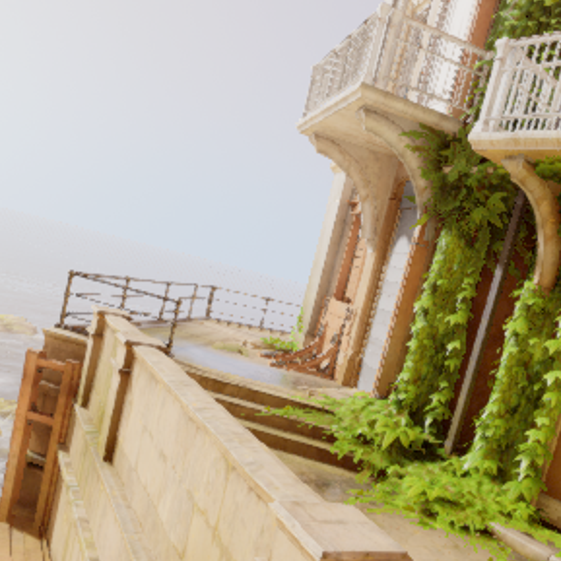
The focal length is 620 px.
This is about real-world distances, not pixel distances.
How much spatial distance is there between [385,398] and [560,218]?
12.9ft

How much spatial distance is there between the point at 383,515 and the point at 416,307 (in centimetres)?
375

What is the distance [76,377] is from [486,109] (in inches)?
289

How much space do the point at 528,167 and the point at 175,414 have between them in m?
4.85

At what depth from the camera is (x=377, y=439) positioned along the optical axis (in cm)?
861

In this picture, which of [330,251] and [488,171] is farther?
[330,251]

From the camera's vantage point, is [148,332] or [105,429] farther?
[148,332]

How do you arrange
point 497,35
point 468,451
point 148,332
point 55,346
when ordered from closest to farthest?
point 468,451
point 497,35
point 55,346
point 148,332

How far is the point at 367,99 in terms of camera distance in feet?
30.8

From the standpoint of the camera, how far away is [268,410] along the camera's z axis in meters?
9.15

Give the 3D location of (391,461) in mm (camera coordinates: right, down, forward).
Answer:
(1589, 2578, 8422)

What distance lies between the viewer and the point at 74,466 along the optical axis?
9200 mm

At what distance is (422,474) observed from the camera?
26.5 ft

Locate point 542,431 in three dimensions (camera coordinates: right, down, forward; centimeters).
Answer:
(337, 194, 749)

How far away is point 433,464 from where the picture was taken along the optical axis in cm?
829

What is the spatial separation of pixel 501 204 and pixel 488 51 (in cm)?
249

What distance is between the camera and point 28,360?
411 inches

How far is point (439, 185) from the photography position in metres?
9.80

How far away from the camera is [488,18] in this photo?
9966 millimetres

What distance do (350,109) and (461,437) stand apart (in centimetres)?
535

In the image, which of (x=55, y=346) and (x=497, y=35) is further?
(x=55, y=346)

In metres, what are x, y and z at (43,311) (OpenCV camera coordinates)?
(-26.40, 4.10, 73.21)

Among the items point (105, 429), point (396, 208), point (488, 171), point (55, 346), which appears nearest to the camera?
point (105, 429)
